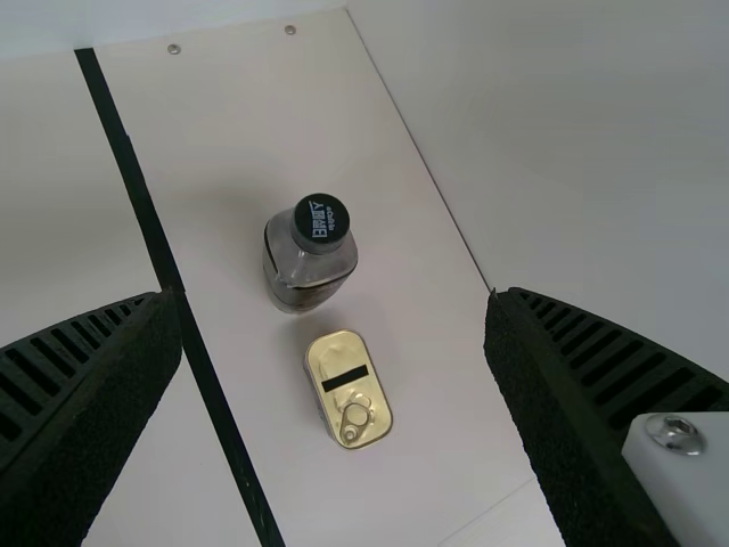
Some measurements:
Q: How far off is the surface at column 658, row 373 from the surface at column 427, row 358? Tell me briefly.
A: Roughly 0.399 m.
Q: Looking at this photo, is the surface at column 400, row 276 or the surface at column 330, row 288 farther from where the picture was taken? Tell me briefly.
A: the surface at column 400, row 276
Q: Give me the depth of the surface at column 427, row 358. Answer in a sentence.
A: It's roughly 0.468 m from the lens.
